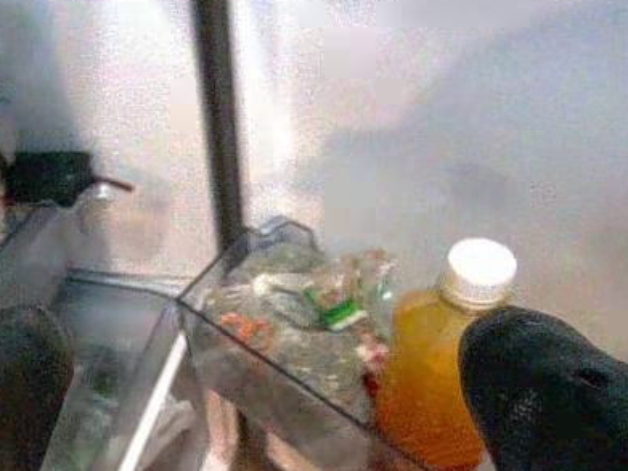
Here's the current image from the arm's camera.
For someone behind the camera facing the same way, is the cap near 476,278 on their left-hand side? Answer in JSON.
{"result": "no"}
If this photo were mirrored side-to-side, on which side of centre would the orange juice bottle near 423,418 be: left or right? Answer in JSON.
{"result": "left"}
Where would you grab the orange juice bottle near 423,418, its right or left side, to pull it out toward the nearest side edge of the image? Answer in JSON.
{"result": "right"}
